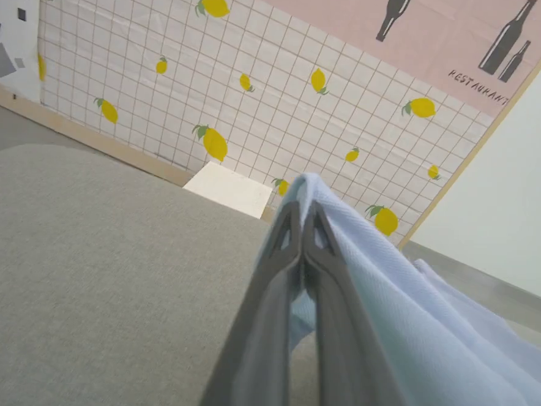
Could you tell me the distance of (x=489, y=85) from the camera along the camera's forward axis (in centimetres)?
65.5

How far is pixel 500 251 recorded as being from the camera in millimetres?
1051

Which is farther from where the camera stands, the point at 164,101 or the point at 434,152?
the point at 164,101

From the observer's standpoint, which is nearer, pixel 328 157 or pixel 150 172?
pixel 328 157

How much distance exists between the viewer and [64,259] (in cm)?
27.6

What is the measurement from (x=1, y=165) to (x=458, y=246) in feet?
4.09

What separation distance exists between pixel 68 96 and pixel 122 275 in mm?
837

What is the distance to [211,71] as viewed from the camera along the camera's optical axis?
768 millimetres

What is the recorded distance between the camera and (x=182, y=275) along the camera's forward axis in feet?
0.99

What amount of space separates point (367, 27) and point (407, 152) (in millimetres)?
320

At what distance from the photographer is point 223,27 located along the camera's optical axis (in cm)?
71.0

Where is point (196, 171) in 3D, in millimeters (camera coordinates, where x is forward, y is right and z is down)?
(927, -224, -98)

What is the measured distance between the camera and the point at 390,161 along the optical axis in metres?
0.79

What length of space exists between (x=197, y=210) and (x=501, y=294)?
134.1 cm

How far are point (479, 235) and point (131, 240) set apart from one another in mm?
1145

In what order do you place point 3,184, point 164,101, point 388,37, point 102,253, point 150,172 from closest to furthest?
point 102,253
point 3,184
point 388,37
point 164,101
point 150,172

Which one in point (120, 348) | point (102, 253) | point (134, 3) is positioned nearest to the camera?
point (120, 348)

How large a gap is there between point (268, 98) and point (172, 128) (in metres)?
0.30

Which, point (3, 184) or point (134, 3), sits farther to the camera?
point (134, 3)

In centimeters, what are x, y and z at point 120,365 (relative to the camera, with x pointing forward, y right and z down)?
(22.6, -10.8, 11.7)

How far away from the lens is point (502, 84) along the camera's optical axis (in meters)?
0.65

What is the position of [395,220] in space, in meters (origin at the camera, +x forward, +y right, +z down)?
(0.875, 0.369, 0.052)

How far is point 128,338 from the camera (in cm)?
24.2
